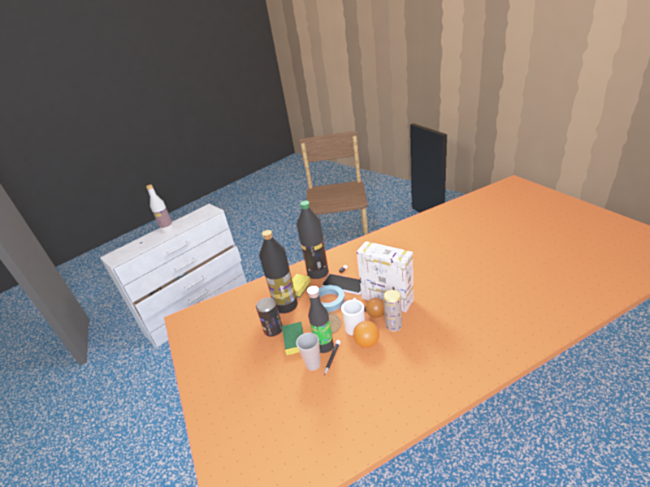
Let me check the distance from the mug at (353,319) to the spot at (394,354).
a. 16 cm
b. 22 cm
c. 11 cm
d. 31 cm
a
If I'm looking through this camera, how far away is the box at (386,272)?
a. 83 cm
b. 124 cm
b
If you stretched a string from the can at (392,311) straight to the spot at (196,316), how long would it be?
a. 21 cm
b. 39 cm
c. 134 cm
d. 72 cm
d
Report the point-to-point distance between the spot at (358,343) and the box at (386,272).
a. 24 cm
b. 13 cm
a
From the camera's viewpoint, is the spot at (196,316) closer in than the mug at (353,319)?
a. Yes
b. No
b
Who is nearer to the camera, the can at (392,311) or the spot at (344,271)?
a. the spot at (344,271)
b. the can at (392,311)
b
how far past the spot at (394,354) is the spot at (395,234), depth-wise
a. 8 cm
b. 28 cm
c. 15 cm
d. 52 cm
d
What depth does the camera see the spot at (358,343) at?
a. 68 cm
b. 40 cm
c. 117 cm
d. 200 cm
c
